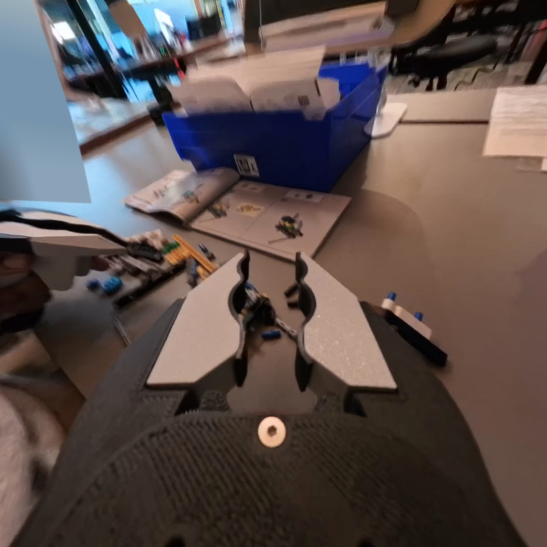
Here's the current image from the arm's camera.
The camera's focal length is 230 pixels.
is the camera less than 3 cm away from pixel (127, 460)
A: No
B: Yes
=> A
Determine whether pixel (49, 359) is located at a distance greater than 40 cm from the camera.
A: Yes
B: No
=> B
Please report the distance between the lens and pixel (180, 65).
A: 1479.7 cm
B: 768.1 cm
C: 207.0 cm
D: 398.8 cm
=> C
